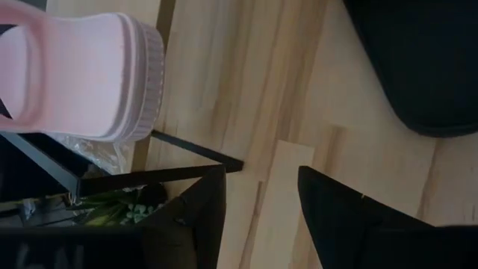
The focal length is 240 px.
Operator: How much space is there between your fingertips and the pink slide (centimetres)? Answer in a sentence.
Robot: From the fingertips, the distance to the pink slide comes to 12.9 centimetres.
